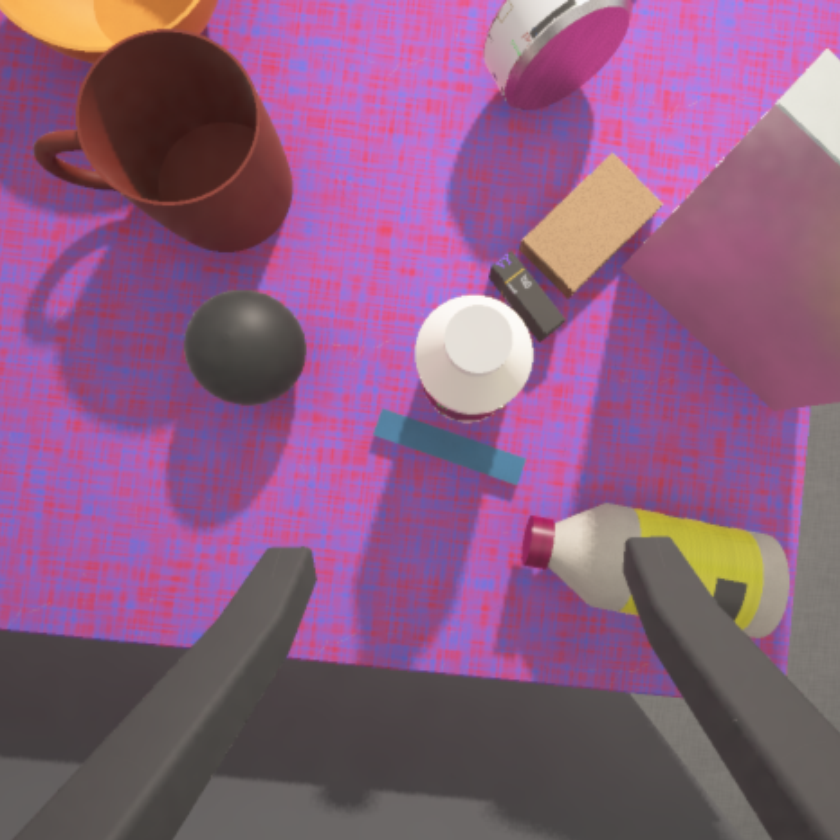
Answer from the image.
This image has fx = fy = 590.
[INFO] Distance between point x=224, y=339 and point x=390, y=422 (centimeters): 10.9 cm
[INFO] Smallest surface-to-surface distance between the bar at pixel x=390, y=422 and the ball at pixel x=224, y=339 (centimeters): 5.3 cm
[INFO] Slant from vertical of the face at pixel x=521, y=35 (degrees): 42°
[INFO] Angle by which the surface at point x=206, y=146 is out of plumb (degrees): 90°
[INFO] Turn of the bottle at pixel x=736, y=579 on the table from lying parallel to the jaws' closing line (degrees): 13°
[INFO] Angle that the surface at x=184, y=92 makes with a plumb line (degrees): 3°
